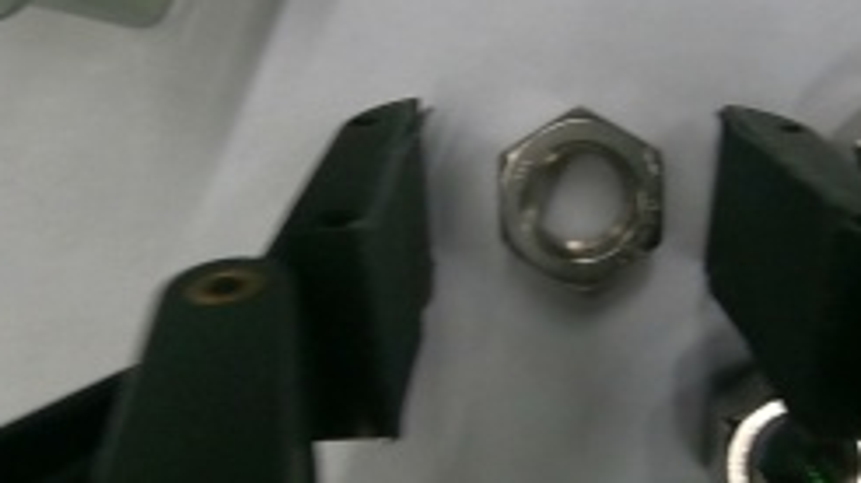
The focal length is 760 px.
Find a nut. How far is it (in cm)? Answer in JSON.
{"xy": [582, 264], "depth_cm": 9.7}
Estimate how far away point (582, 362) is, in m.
0.110
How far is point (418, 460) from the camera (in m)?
0.112
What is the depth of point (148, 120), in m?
0.108
